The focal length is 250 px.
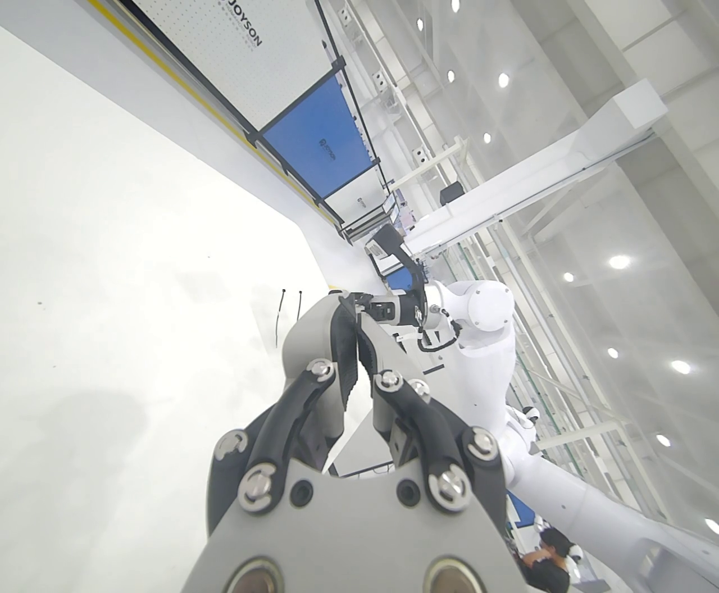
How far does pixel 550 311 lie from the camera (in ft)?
12.40

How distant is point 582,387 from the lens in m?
3.69

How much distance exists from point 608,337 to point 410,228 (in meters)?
2.88

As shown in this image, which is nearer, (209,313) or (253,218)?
(209,313)

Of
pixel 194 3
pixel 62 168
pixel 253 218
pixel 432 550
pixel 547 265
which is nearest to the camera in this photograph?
pixel 432 550

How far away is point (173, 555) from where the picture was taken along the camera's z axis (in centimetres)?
19.2

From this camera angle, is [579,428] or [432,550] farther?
[579,428]

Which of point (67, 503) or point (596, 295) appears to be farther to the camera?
point (596, 295)

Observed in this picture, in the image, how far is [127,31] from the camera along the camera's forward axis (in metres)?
1.10

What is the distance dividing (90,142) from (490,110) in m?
4.41

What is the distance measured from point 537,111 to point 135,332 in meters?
4.08

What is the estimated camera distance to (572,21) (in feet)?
7.61

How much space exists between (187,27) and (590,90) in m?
3.37

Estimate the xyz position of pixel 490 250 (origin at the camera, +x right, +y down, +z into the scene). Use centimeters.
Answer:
(225.0, -83.3, 406.6)

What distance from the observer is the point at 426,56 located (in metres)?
3.80

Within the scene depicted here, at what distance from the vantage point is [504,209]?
2603 millimetres

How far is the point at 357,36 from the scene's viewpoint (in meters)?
3.58

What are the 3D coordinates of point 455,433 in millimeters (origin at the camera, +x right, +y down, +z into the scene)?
(30, 38, 73)

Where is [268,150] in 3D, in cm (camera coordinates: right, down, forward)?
(-61.1, -110.2, 181.8)

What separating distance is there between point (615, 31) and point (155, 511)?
3873 mm

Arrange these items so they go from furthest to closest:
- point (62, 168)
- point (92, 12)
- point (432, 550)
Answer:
point (92, 12), point (62, 168), point (432, 550)

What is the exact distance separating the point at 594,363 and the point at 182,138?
16.568ft

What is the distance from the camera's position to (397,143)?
3.95 metres
